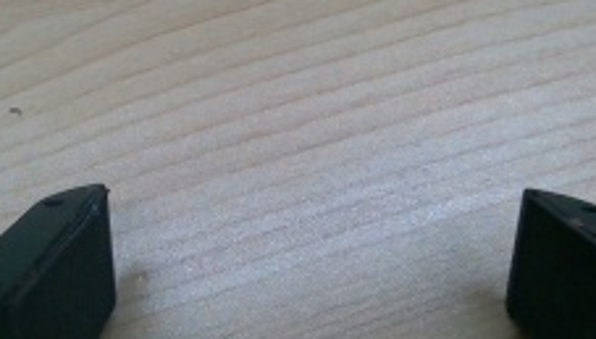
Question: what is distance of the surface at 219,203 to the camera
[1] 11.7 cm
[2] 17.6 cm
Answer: [1]

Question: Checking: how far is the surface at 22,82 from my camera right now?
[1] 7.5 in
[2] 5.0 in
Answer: [2]

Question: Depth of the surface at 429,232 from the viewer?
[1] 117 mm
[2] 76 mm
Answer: [1]

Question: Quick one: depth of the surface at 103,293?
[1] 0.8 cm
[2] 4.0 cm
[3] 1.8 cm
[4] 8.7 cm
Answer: [4]

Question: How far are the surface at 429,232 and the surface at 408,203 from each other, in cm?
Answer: 0.7 cm

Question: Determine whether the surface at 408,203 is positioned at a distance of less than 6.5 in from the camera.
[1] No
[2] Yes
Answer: [2]

